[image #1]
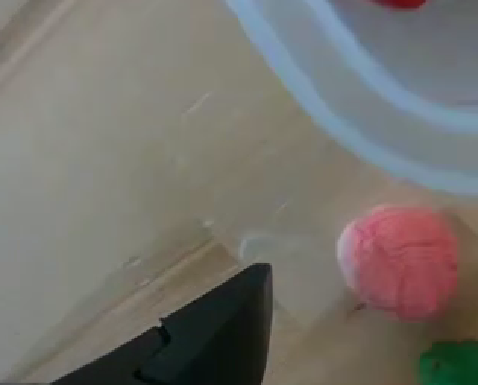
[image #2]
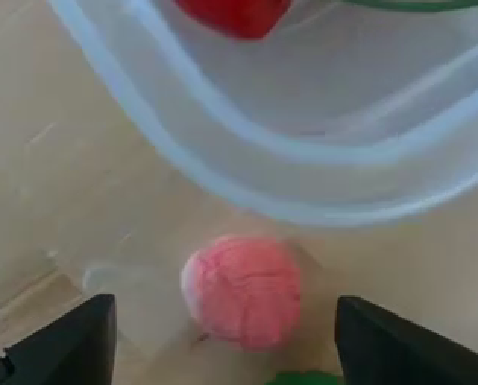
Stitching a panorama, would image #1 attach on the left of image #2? yes
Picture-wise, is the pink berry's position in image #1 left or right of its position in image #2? right
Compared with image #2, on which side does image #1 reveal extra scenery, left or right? left
